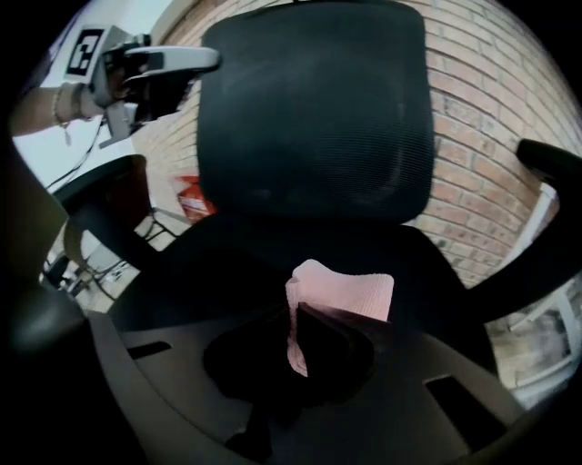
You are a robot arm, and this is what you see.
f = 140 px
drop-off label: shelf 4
Q1. Give me the range from the camera to the spot at pixel x=381, y=155.
A1. 7.6 inches

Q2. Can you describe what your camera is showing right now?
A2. A pink cloth is at the gripper in front of a black office chair, with a brick-patterned wall behind and a hand holding another device at the upper left.

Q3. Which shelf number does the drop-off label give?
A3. Shelf 4

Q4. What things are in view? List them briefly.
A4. Office chair, pink cloth, brick-patterned wall, hand holding a device, cables, red item

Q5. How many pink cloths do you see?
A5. One

Q6. Tell me how far into the scene the spot at pixel x=202, y=183 sits, measured from the camera.
A6. 11.0 inches

Q7. What depth does the camera see the spot at pixel x=250, y=123 at?
A7. 8.1 inches

Q8. At what distance from the camera does the backrest at x=319, y=109 appear?
A8. 7.5 inches

